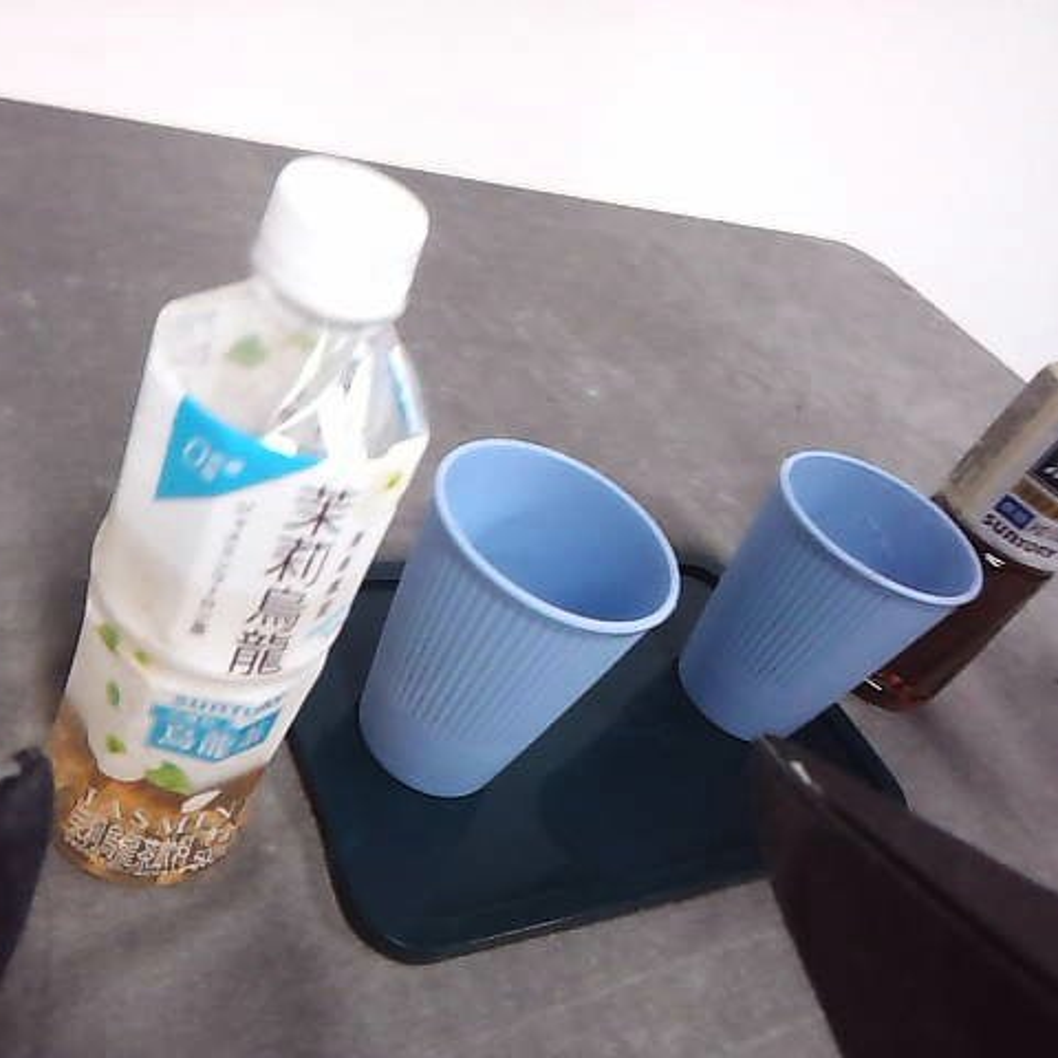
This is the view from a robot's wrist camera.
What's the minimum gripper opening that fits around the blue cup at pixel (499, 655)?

About 2.8 inches across.

